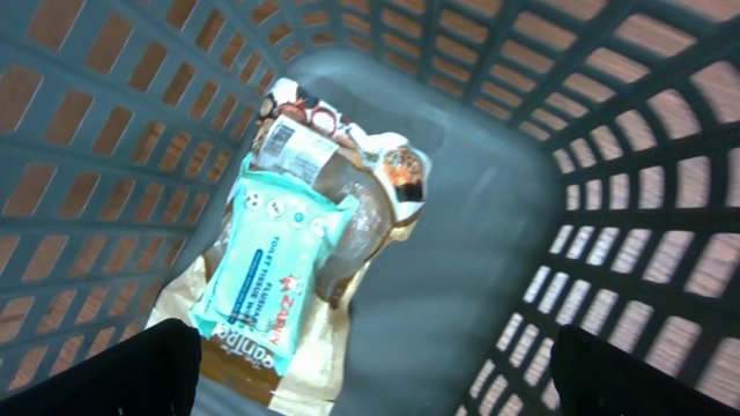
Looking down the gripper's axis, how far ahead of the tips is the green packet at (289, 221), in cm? 13.1 cm.
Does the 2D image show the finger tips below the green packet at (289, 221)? Yes.
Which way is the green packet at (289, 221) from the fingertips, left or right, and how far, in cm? Left by 4.9 cm.
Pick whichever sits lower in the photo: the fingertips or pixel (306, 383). Pixel (306, 383).
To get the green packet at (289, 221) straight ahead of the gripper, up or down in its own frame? Down.
